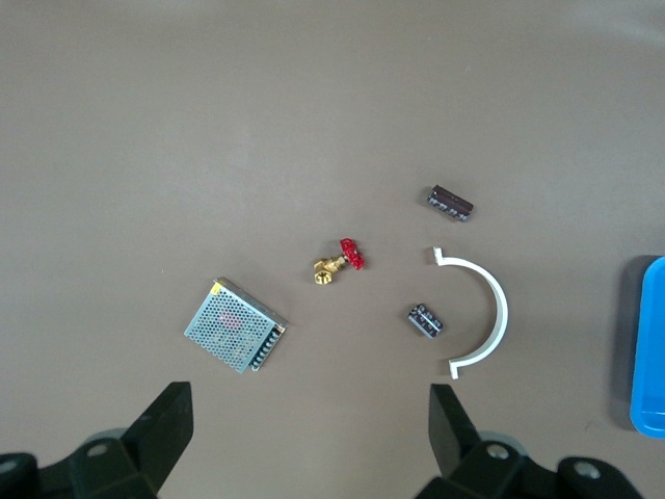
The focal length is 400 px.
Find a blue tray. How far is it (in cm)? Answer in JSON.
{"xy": [647, 404], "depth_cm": 59.8}
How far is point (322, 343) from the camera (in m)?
0.637
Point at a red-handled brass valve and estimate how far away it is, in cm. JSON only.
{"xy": [326, 267], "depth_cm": 59.5}
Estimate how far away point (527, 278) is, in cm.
60.1
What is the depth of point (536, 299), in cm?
60.2
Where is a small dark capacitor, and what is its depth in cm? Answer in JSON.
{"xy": [455, 207], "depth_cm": 57.7}
